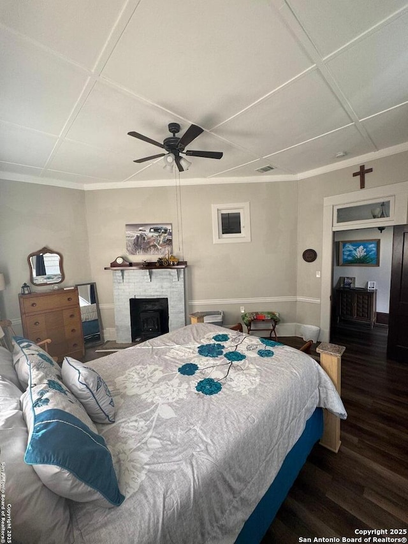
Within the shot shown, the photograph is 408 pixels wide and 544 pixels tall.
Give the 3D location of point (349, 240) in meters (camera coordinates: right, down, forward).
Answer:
(3.31, -0.71, 4.73)

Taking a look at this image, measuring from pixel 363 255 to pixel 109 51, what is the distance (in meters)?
5.37

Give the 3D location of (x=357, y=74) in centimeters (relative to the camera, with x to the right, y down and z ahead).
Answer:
(118, -152, 160)

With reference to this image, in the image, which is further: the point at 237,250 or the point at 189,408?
the point at 237,250

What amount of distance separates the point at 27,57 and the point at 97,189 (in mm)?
2593

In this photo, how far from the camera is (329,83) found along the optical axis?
65.5 inches

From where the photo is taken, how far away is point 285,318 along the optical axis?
399cm

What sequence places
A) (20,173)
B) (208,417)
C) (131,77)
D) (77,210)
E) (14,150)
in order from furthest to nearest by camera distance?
(77,210), (20,173), (14,150), (131,77), (208,417)

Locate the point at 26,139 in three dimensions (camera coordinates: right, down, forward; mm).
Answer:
(-1987, -1484, 2322)

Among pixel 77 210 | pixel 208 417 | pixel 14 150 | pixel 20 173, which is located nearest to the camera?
pixel 208 417

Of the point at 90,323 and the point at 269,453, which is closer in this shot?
the point at 269,453

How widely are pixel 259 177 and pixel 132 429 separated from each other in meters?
3.91

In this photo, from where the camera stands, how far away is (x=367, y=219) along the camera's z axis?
10.4ft

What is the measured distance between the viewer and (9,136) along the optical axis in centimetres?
226

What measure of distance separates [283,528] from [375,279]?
486 cm

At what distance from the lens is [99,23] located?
120 cm

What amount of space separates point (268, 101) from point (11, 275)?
161 inches

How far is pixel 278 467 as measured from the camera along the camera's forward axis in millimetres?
1195

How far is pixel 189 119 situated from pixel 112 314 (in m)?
3.51

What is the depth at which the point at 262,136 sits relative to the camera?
241cm

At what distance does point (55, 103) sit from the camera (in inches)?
70.7

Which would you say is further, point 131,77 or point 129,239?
point 129,239

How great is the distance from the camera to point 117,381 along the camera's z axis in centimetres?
153
